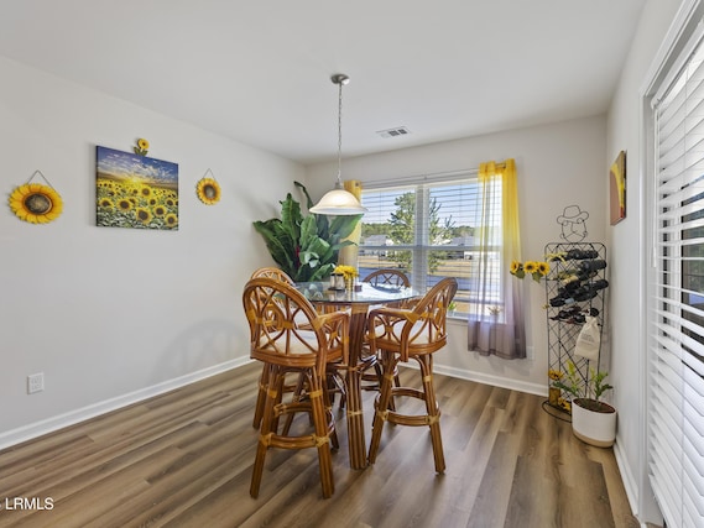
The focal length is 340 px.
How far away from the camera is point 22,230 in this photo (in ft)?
7.31

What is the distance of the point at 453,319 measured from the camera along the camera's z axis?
354 centimetres

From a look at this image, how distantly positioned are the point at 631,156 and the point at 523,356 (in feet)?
6.27

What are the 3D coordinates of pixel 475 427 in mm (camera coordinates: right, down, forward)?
(892, 1179, 2468)

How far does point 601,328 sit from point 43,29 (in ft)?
13.4

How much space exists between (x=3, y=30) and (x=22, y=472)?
8.03 ft

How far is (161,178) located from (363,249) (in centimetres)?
225

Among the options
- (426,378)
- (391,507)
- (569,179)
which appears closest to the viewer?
(391,507)

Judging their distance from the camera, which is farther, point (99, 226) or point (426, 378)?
point (99, 226)

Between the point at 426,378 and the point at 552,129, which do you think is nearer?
the point at 426,378

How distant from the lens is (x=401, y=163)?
3890 millimetres

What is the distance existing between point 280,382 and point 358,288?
3.38ft

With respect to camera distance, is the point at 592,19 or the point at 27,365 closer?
the point at 592,19

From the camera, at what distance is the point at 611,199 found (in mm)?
2393

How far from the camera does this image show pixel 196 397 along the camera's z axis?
2.92 metres

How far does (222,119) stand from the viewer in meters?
3.10

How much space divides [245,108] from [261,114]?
0.16 m

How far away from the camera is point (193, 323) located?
330 centimetres

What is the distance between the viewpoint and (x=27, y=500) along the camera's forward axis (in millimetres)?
1702

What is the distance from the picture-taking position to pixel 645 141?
5.14ft

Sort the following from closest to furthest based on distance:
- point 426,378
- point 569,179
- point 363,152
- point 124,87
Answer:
point 426,378, point 124,87, point 569,179, point 363,152

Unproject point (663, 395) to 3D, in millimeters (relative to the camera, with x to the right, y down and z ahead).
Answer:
(1264, 532, 1389)

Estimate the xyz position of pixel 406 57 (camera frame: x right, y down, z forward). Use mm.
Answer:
(332, -1261, 2089)
